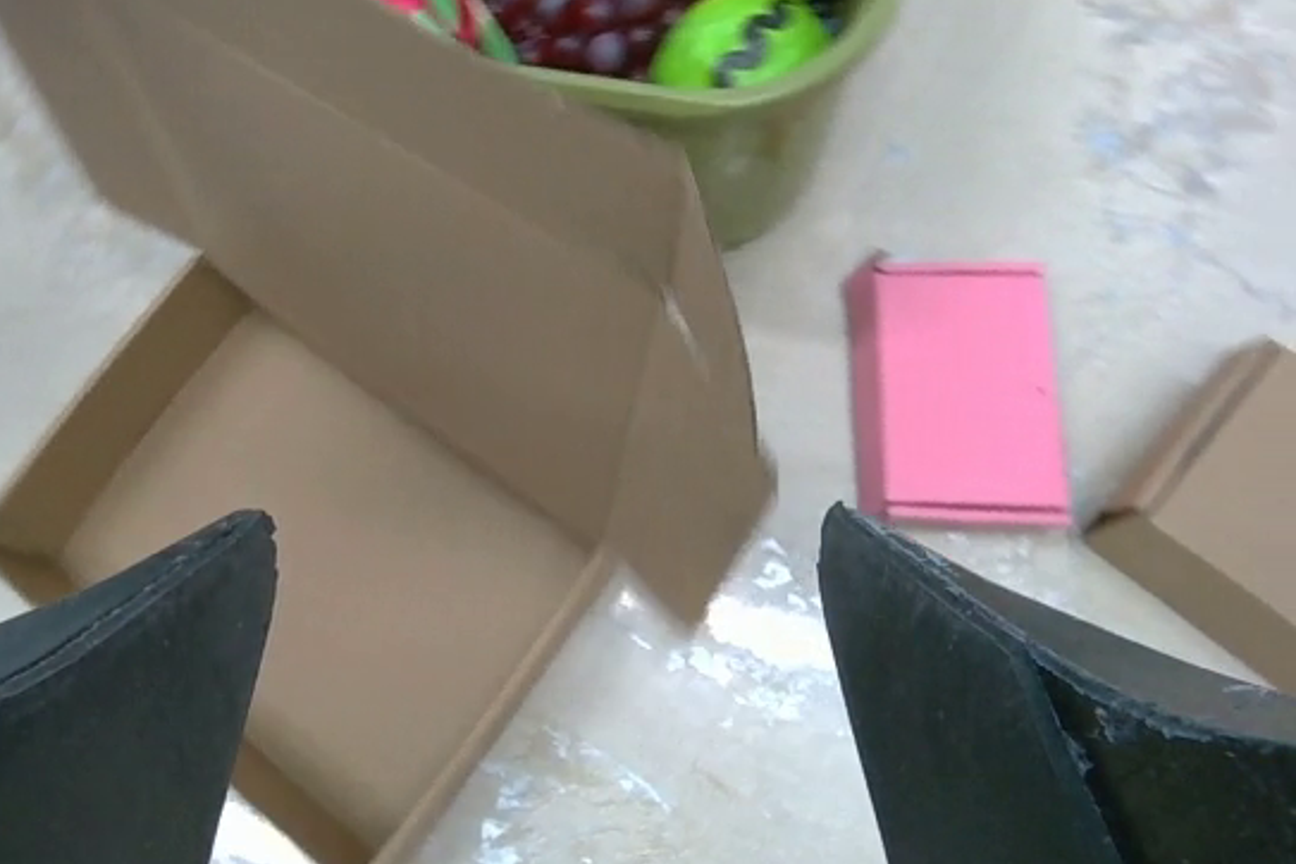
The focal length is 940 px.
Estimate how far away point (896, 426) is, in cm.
44.3
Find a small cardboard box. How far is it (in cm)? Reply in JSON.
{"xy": [1196, 521], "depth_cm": 38.0}
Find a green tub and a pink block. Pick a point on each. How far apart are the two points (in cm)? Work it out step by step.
Green tub: pixel (753, 139), depth ~ 38.8 cm
Pink block: pixel (953, 371), depth ~ 44.7 cm
Difference in the image plane ~ 14.3 cm
Depth difference = 44.7 - 38.8 = 5.9 cm
Straight-line distance = sqrt(difference in the image plane**2 + depth difference**2) = sqrt(14.3**2 + 5.9**2) = 15.5 cm
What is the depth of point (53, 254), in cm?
56.9
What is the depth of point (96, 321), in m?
0.550
